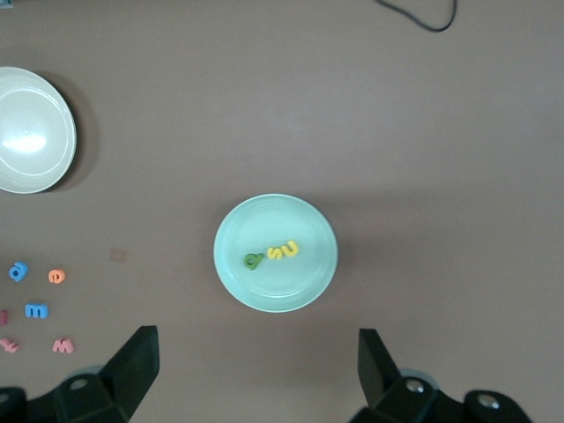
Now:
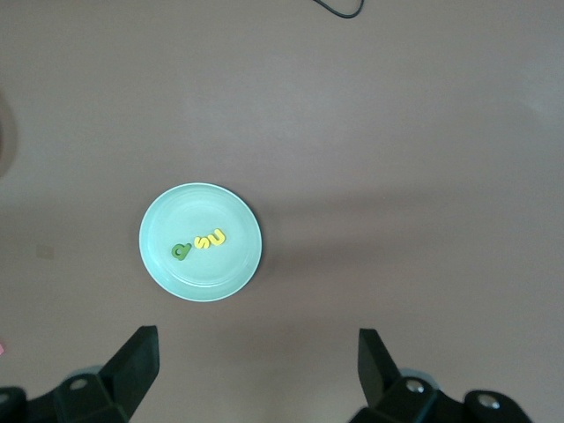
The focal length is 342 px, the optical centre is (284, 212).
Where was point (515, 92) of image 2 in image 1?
out of view
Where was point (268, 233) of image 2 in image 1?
[342, 243]
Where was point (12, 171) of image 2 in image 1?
[92, 175]
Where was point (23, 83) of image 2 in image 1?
[108, 90]
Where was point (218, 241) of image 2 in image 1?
[292, 252]
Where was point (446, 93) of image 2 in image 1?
[535, 110]
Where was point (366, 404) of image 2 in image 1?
on the gripper
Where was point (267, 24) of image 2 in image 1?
[353, 36]
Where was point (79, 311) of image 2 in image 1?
[148, 315]
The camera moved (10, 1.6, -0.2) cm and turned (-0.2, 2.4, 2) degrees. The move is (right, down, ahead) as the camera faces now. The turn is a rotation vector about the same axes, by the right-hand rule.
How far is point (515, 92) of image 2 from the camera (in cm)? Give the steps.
In image 1: out of view, so can't triangulate
Estimated depth ≈ 52.8 cm
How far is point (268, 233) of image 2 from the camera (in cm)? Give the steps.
In image 1: (342, 243)
Lens distortion: small
With the camera's turn undone = (342, 243) rotated by (0.2, -2.4, -2) degrees = (328, 240)
Disparity in x = 328 − 268 = 60 px
Pixels from centre = 328 − 284 = 44 px
Depth = (focal length × move right − pixels from centre × move ahead) / disparity = (342 × 10 − 44 × (-0.2)) / 60 = (3420 − (-8.8)) / 60 = 3428.8 / 60 = 57.1 cm
